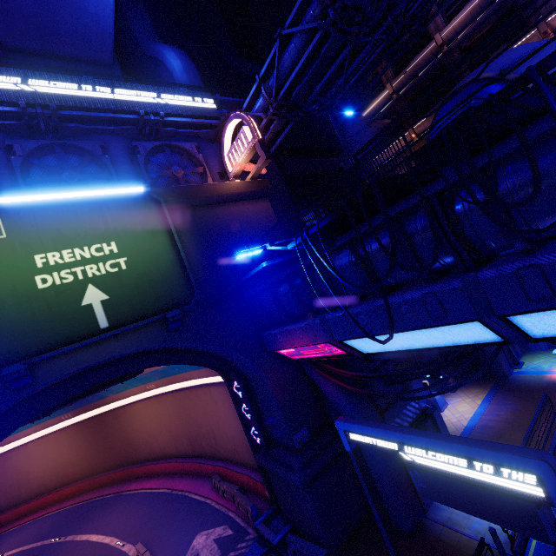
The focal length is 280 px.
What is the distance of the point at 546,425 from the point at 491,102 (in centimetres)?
1855

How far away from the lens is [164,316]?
37.1 ft

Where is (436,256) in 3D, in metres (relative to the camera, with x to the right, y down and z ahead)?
(2.31, -0.31, 4.04)

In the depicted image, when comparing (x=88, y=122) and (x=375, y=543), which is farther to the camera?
(x=88, y=122)

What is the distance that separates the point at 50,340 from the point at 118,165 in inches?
431

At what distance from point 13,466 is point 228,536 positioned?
1347 inches

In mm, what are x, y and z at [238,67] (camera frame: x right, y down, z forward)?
(-4310, -22971, 30312)

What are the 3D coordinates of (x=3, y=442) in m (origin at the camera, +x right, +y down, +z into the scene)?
(-32.82, 19.65, 33.19)

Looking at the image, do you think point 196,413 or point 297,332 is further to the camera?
point 196,413

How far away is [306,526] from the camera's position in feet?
44.6

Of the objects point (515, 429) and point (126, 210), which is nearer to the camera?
point (126, 210)

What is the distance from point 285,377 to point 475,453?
9.47 m

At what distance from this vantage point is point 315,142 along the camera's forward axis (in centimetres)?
2355

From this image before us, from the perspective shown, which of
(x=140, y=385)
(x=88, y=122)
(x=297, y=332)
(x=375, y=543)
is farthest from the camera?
(x=140, y=385)

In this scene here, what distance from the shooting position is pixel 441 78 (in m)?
5.42

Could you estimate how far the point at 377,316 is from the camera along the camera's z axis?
8188 mm

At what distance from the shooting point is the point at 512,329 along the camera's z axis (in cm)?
610

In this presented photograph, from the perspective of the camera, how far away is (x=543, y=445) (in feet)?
44.4

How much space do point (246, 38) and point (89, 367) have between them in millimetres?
41453

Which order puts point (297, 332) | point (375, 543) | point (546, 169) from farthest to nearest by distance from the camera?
point (375, 543), point (297, 332), point (546, 169)

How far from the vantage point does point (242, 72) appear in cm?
3000

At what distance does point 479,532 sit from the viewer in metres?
11.0

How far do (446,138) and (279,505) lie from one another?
66.3 feet
